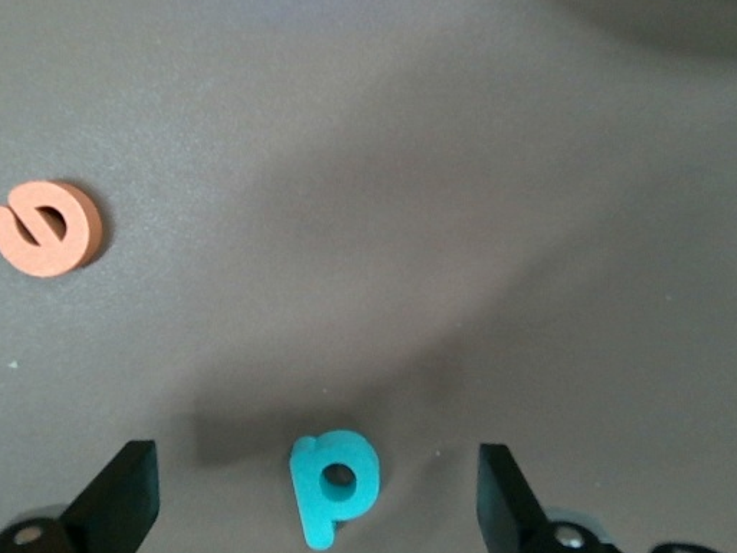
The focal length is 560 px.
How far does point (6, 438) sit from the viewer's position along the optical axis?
163mm

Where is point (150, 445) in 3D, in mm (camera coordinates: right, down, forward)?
(-57, 44, 146)

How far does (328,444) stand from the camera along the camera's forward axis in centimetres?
16.0

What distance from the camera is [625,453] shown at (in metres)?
0.17

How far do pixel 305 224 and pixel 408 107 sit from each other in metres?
0.04

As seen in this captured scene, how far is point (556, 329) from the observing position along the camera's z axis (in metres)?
0.16

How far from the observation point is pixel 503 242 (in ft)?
0.51

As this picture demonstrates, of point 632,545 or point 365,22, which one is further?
point 632,545

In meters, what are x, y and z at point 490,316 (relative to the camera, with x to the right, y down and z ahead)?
(0.035, 0.011, 0.159)

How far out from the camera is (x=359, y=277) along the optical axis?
0.16 meters

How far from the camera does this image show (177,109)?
0.483ft

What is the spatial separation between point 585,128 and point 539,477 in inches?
4.03

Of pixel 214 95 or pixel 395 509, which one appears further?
pixel 395 509

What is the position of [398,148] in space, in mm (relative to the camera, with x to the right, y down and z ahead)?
(8, -35, 150)

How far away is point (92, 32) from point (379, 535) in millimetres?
165

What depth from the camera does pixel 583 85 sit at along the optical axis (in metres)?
0.15

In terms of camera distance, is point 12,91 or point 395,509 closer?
point 12,91

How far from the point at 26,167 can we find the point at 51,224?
0.02 meters

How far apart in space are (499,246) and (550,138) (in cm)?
3.2

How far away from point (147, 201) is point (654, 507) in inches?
6.87

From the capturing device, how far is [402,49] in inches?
5.74
